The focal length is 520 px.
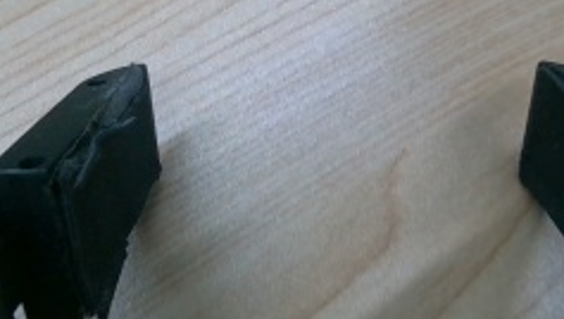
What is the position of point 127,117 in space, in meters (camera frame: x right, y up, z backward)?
(-0.025, 0.007, -0.083)

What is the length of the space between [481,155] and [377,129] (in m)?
0.022

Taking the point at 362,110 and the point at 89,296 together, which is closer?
the point at 89,296

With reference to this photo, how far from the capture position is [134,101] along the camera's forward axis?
87mm

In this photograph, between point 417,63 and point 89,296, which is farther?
point 417,63

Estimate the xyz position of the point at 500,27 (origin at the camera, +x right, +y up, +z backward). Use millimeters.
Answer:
(52, 31, -117)

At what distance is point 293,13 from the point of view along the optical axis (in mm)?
120

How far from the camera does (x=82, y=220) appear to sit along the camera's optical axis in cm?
6.9

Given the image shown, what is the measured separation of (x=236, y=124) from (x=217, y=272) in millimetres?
30

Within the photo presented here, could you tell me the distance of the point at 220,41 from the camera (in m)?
0.118

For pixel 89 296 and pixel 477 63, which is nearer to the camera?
pixel 89 296

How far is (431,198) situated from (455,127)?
0.017m

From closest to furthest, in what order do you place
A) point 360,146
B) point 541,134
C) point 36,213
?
point 36,213
point 541,134
point 360,146

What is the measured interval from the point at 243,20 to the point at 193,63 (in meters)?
0.016

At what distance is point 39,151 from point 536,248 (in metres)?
0.089

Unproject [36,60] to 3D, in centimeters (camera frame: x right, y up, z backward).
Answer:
(-5.5, 2.2, -11.8)

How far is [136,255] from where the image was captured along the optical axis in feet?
0.335

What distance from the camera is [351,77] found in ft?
0.373

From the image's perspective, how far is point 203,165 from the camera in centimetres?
10.8

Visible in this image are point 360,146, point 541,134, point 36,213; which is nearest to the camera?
point 36,213

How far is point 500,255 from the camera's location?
3.91 inches

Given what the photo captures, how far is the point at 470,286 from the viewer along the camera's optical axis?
98 millimetres
